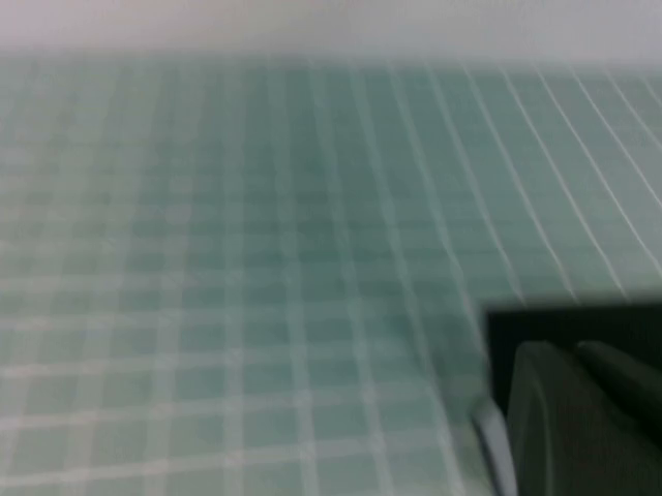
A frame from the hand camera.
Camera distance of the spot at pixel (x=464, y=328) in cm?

It's about 47.5 centimeters away.

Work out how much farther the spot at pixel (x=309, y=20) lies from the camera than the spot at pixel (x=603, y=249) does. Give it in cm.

Roughly 13.6 centimeters.

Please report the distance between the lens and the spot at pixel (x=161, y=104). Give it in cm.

Around 62.5 centimeters.

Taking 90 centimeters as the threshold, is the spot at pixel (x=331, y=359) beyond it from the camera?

No.

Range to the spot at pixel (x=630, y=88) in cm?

That's 72.3 centimeters.

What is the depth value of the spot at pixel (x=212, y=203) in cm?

Close to 54.0 centimeters.

